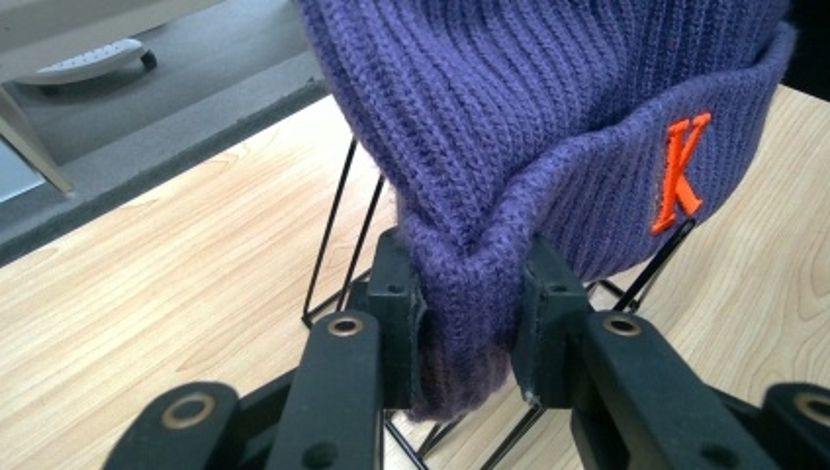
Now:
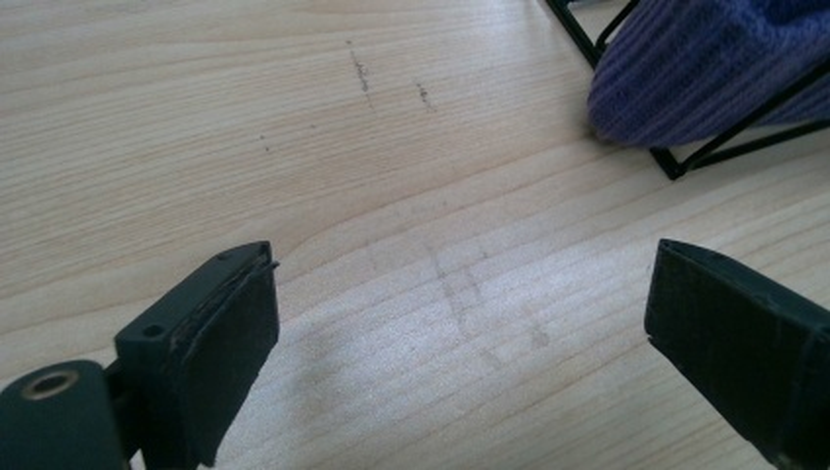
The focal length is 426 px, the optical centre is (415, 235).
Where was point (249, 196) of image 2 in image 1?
out of view
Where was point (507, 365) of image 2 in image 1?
out of view
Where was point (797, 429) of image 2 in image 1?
on the gripper
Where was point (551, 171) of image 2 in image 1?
out of view
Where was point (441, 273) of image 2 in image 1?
out of view
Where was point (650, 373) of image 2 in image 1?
out of view
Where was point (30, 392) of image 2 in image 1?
on the gripper
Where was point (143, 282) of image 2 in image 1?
out of view
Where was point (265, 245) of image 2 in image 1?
on the gripper
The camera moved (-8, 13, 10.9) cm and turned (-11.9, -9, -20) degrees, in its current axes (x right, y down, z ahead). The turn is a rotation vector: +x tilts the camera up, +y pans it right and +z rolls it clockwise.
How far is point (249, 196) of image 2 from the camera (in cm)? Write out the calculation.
In image 1: out of view, so can't triangulate
Estimated depth ≈ 15.0 cm
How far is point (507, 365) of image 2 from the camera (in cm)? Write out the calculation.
In image 1: out of view, so can't triangulate
Estimated depth ≈ 12.9 cm
